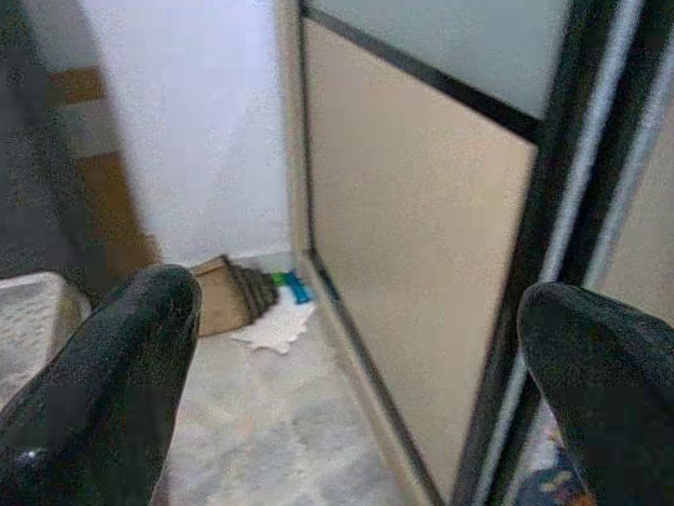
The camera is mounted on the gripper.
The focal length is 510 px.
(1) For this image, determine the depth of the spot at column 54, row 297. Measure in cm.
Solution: Roughly 78 cm.
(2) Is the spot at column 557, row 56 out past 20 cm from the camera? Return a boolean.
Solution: True
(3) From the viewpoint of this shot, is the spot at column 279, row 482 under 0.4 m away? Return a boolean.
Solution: False
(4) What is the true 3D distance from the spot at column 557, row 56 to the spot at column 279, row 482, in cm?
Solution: Roughly 84 cm.
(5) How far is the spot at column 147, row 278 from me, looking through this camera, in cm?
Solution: Roughly 9 cm.
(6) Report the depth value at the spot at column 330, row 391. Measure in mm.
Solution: Roughly 1108 mm.
